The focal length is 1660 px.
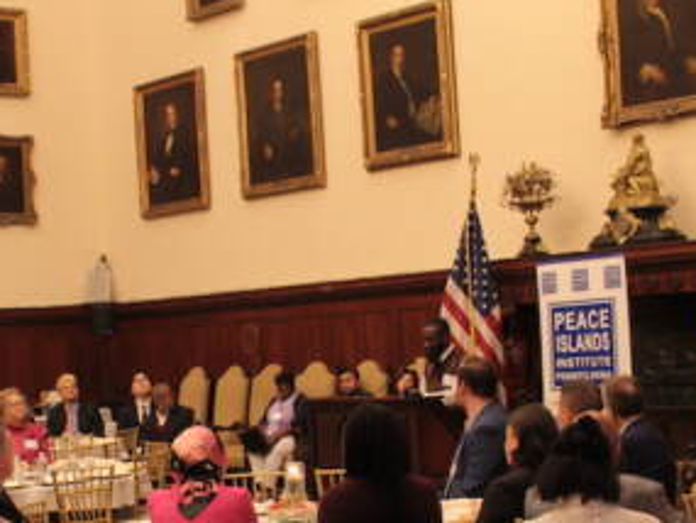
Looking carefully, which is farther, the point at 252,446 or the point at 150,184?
the point at 150,184

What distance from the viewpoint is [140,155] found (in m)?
19.6

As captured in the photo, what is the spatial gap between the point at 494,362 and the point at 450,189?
2.65m

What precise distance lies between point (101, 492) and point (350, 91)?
7340mm

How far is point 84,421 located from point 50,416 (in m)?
2.10

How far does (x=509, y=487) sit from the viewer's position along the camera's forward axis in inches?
273

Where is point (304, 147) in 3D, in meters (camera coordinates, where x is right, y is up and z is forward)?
(-0.47, 1.17, 17.42)

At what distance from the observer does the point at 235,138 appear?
18.3 metres

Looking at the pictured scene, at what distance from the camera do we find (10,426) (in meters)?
13.2

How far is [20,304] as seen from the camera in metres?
19.5

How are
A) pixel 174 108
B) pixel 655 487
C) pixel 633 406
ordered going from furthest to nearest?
pixel 174 108, pixel 633 406, pixel 655 487

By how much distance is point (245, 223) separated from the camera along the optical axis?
60.0ft

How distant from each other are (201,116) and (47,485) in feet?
27.3

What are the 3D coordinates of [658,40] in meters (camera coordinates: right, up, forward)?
(2.52, 1.79, 14.03)

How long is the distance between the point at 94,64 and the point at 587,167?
7.86 metres

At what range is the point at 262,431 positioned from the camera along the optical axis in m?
15.6

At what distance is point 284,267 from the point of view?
17738 mm

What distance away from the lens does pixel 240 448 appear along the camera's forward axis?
1716 centimetres

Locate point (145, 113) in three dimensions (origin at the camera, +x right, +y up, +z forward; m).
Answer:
(-2.37, 1.72, 19.45)

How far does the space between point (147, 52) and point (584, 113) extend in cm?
664

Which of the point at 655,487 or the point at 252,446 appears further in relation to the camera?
the point at 252,446

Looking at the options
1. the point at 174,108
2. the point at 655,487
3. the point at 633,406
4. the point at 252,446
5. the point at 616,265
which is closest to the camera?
the point at 655,487

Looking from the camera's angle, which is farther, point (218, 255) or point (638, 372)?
point (218, 255)
